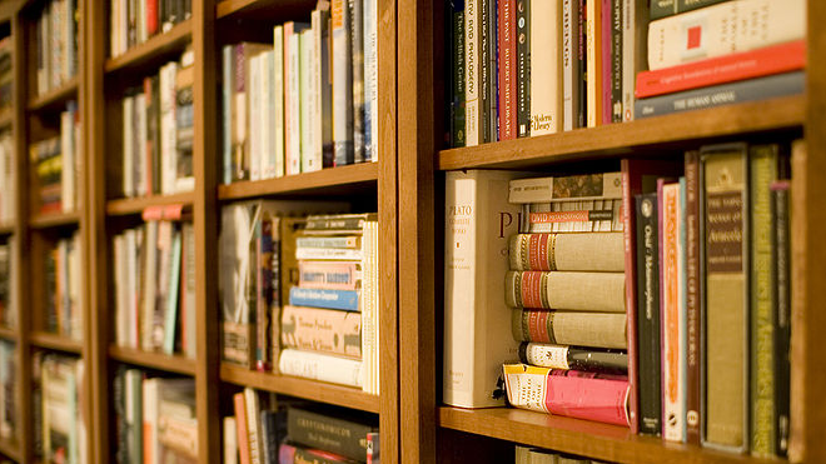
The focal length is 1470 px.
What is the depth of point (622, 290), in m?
1.365
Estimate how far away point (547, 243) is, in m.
1.451
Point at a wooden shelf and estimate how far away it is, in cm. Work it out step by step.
Position in the image: (631, 135)
Edges: (438, 165), (804, 110)
Span in pixels = √((804 − 438)² + (165 − 110)²) = 370 px
Actual span ≈ 31.9 cm
Distance = focal length × actual span / span in pixels = 1470 × 31.9 / 370 = 126.7 cm
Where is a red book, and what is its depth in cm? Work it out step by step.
Position in the image: (724, 69)
Edges: (636, 86), (805, 53)
Span in pixels = √((805 − 636)² + (86 − 53)²) = 172 px
Actual span ≈ 14.3 cm
Distance = focal length × actual span / span in pixels = 1470 × 14.3 / 172 = 122.2 cm
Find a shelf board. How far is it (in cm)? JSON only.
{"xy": [627, 449], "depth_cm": 129.1}
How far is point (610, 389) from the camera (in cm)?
137.9
